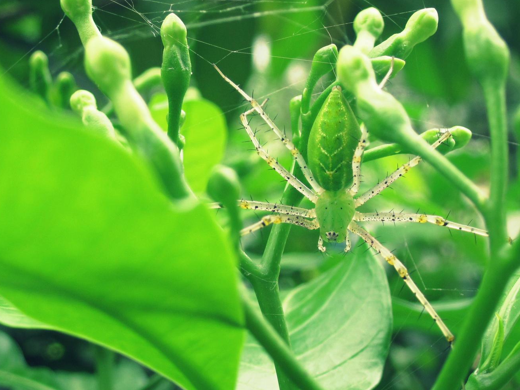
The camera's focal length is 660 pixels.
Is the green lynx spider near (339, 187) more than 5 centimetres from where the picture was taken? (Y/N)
Y.

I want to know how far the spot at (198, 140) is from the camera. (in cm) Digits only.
10.3

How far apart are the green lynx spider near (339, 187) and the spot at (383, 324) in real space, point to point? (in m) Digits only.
0.016

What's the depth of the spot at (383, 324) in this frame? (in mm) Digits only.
73

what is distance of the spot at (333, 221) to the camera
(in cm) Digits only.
7.5

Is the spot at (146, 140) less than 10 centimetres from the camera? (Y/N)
Y.

